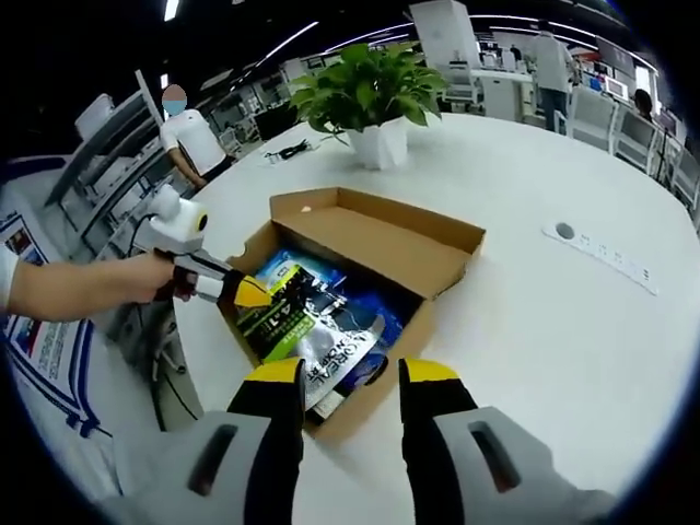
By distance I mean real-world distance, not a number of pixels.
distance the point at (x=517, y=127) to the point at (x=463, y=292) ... 73.0 cm.
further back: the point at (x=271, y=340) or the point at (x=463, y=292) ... The point at (x=463, y=292).
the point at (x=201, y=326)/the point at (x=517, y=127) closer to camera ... The point at (x=201, y=326).
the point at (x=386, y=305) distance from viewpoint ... 23.4 cm.
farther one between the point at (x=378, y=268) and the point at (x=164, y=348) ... The point at (x=164, y=348).
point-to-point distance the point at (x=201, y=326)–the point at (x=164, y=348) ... 161.4 cm.
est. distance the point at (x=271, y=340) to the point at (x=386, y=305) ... 13.2 cm.
